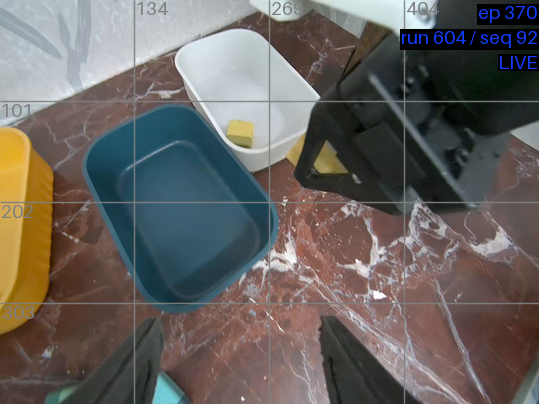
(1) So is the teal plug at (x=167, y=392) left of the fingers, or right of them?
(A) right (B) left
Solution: (B) left
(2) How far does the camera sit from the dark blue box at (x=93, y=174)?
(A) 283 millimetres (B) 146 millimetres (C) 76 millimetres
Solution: (A) 283 millimetres
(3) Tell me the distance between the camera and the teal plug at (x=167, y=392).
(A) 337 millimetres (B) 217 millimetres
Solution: (B) 217 millimetres
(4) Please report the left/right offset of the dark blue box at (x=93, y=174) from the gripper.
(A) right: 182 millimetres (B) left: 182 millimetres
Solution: (B) left: 182 millimetres
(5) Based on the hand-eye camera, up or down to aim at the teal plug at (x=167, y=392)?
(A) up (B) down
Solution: (B) down
